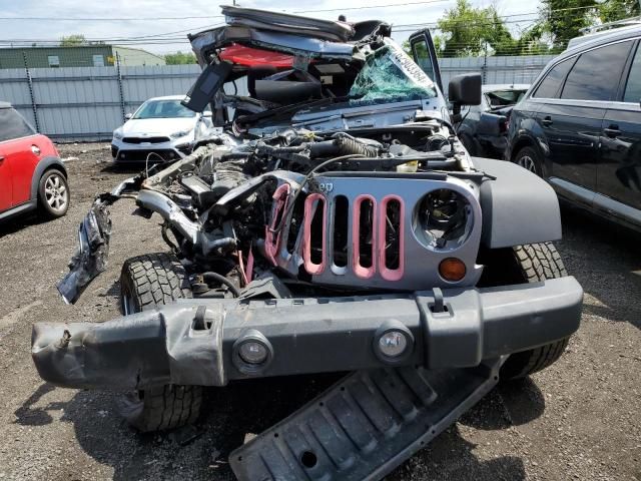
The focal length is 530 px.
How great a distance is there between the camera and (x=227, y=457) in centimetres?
251

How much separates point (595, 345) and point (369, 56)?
2.62 meters

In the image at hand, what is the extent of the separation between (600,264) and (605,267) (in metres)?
0.08

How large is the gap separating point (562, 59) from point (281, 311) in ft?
16.4

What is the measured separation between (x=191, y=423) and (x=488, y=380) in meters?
1.47

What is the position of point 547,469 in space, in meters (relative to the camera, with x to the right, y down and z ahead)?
(1.01, 1.02, 2.37)

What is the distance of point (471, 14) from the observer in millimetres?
41406

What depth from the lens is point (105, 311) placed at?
4219 millimetres

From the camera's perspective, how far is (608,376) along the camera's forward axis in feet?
10.1

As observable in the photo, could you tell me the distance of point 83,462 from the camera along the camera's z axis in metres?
2.50

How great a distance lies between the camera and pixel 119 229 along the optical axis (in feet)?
22.0

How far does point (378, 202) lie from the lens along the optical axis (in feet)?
7.14

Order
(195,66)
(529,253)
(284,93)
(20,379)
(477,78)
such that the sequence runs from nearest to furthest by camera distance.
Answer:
(529,253) < (20,379) < (477,78) < (284,93) < (195,66)

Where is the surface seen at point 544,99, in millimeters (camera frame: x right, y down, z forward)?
(2396, -1506, 5684)

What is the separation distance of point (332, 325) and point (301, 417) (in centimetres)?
64

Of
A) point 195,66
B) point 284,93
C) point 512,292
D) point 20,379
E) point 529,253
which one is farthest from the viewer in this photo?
point 195,66

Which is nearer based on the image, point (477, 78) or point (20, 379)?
point (20, 379)

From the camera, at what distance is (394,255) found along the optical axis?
7.77 ft

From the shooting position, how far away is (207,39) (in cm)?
416

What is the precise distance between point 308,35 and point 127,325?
8.32 feet

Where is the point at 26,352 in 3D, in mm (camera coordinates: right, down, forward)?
(-2026, 770, 3660)

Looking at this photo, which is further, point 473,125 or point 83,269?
point 473,125

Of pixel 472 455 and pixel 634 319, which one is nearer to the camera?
pixel 472 455
